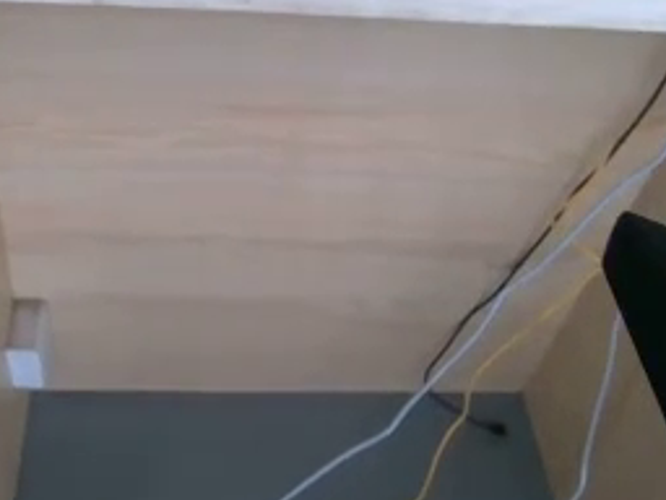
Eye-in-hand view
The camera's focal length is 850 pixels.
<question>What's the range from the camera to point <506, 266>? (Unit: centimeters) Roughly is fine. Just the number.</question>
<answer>110</answer>
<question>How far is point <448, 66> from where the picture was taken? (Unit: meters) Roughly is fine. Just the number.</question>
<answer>0.87</answer>
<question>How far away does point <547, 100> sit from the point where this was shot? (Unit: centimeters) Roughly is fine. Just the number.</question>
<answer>92</answer>
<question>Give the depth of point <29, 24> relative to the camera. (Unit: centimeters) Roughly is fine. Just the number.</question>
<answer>77</answer>
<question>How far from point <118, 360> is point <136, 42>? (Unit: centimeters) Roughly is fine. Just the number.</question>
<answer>49</answer>
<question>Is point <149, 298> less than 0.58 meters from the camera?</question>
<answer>no</answer>
